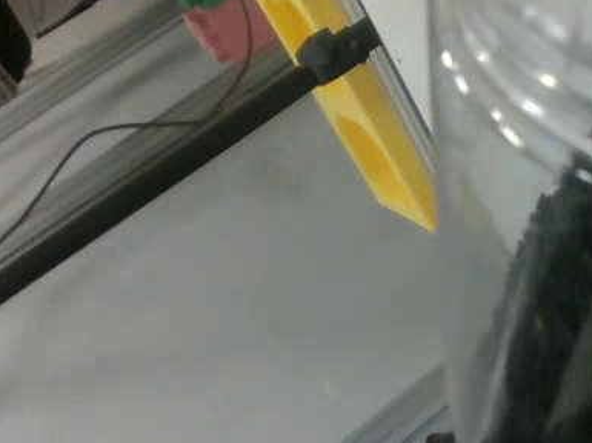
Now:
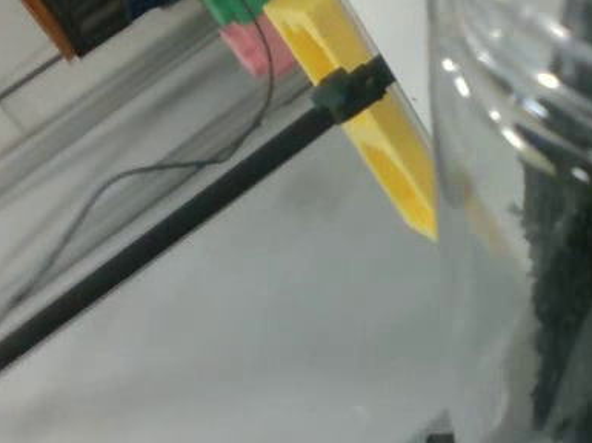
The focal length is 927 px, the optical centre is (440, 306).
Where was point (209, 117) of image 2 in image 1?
[171, 101]
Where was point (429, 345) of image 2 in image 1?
[395, 324]
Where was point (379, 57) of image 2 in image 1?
[365, 19]
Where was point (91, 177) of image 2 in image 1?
[47, 158]
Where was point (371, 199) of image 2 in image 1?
[337, 183]
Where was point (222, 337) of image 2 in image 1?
[183, 315]
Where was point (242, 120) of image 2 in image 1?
[204, 105]
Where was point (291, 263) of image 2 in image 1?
[255, 244]
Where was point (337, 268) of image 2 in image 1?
[302, 249]
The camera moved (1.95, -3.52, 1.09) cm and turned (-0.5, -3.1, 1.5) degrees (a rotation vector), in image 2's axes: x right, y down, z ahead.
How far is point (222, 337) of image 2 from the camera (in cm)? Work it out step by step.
In image 1: (183, 315)
Lens distortion: small
Corrected for the turn = (183, 315) rotated by (0.5, 3.1, -1.5) degrees = (236, 313)
Disparity in y = 313 - 337 = -24 px
Pixels from centre = 313 - 306 = 7 px
Depth = (focal length * move down - pixels from centre * move ahead) / disparity = (927 * (-3.52) - 7 * 1.09) / (-24) = (-3263.04 - 7.63) / (-24) = -3270.67 / (-24) = 136.3 cm
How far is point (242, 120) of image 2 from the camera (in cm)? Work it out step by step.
In image 1: (204, 105)
Lens distortion: small
Corrected for the turn = (204, 105) rotated by (0.5, 3.1, -1.5) degrees = (251, 105)
Disparity in y = 105 - 120 = -15 px
Pixels from centre = 105 - 306 = -201 px
Depth = (focal length * move down - pixels from centre * move ahead) / disparity = (927 * (-3.52) - (-201) * 1.09) / (-15) = (-3263.04 - (-219.09)) / (-15) = -3043.95 / (-15) = 202.9 cm
